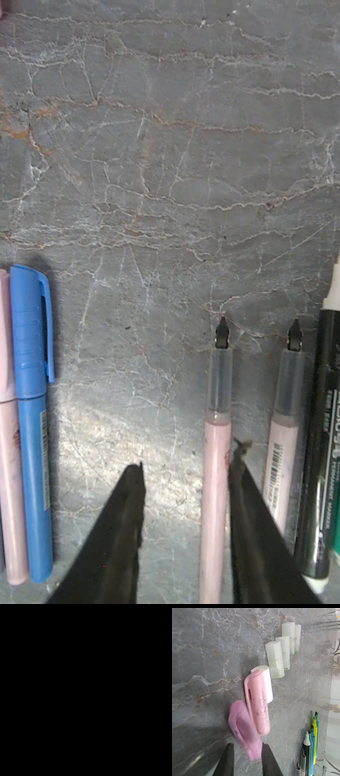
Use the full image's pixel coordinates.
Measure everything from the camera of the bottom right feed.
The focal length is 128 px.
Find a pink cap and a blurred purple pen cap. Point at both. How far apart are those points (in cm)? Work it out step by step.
Pink cap: pixel (257, 702), depth ≈ 11.0 cm
Blurred purple pen cap: pixel (243, 725), depth ≈ 10.7 cm
Offset in the image plane ≈ 2.1 cm
Depth offset = 11.0 − 10.7 = 0.3 cm
Total distance = √(offset in the image plane² + depth offset²) = √(2.1² + 0.3²) = 2.1 cm
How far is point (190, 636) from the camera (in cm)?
7.2
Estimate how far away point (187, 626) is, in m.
0.07
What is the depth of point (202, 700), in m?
0.08
